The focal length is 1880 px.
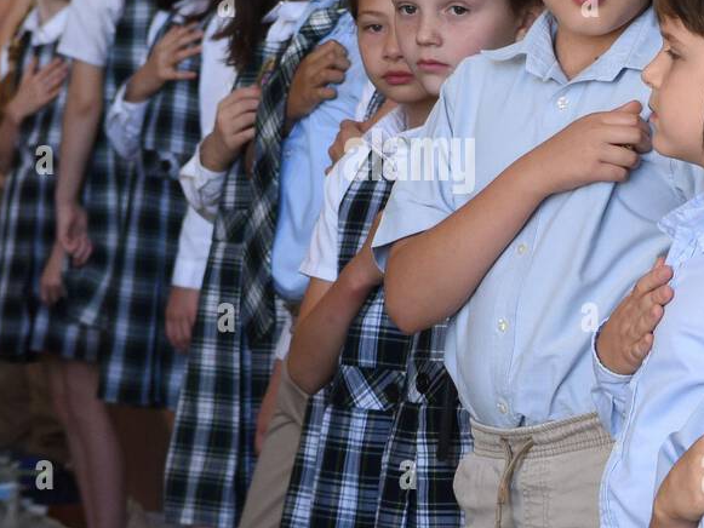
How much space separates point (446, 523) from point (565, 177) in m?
0.56

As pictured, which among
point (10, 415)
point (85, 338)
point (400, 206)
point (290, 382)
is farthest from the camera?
point (10, 415)

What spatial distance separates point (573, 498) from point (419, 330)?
0.29 m

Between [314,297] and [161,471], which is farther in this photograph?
[161,471]

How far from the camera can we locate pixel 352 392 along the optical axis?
232 centimetres

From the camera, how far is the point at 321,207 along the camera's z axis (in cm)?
265

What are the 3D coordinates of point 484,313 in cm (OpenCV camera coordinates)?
(14, 5, 193)

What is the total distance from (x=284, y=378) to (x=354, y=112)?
1.29 feet

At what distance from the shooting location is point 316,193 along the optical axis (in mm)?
2763

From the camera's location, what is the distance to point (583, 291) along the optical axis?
1859mm

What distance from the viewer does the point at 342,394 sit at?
2.33 m

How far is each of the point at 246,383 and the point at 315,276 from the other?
2.21 feet

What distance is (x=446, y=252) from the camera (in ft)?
6.32

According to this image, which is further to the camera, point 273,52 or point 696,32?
point 273,52

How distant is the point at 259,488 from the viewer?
265 centimetres

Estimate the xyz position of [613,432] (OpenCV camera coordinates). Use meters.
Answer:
(0.25, 0.16, 1.82)

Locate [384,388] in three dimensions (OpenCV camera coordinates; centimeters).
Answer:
(4, 15, 231)

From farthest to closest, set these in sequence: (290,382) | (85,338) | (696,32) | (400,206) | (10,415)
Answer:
(10,415)
(85,338)
(290,382)
(400,206)
(696,32)

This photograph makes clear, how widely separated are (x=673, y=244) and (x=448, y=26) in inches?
21.7

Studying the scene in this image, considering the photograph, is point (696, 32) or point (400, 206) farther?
point (400, 206)

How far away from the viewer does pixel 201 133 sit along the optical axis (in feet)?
11.2

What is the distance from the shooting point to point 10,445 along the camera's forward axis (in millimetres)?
4780

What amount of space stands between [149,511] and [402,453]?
192cm
